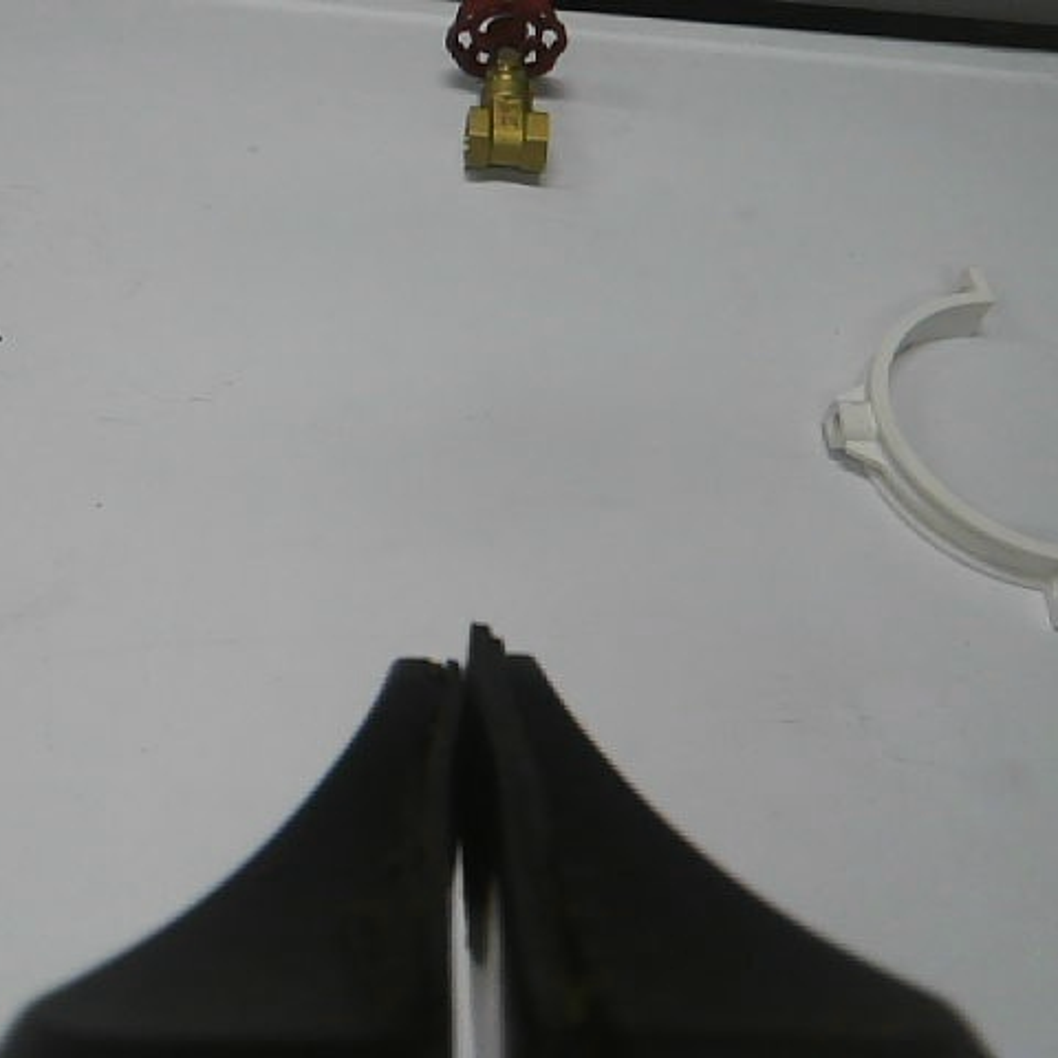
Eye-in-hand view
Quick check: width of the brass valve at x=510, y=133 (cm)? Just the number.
2.9
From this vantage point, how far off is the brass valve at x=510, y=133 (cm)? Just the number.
44.8
